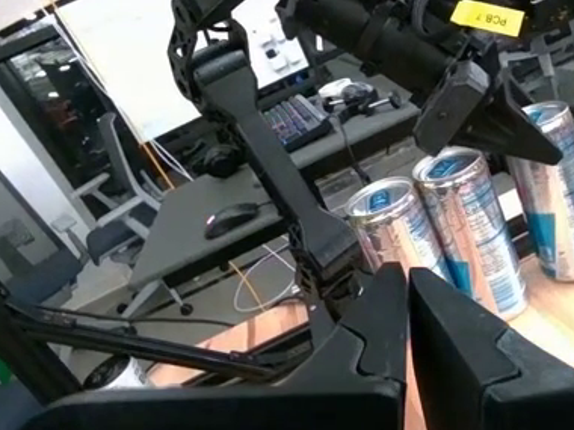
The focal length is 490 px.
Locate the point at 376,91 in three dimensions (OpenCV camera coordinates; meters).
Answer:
(0.219, -0.300, 1.160)

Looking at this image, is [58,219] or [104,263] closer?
[104,263]

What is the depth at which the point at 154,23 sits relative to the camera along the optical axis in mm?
2975

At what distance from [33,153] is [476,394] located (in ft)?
12.02

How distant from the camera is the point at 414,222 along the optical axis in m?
0.33

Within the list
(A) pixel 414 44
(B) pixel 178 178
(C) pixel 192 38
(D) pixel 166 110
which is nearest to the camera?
(A) pixel 414 44

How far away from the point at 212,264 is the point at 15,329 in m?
0.48

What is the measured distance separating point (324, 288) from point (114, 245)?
7.790 ft

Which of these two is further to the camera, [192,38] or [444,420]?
[192,38]

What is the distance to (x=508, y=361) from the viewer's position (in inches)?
2.38

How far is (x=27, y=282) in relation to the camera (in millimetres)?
2899

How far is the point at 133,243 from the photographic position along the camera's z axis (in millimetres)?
2778

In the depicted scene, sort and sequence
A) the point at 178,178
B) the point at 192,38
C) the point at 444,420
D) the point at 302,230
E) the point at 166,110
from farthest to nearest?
the point at 166,110, the point at 178,178, the point at 302,230, the point at 192,38, the point at 444,420

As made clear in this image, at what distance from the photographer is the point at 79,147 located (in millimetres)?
3468

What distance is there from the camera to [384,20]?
324 mm

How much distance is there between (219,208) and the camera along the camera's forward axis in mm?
1219

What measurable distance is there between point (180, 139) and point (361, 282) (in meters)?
2.75

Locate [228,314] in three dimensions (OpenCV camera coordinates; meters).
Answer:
(-0.284, 0.511, 2.625)

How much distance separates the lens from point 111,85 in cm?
306.7

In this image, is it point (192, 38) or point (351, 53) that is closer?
point (351, 53)

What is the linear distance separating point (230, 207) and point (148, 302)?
2.15m

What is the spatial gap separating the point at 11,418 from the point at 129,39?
6.983 ft

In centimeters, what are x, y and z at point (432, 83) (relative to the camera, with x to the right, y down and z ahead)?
(10.3, -9.3, 33.1)
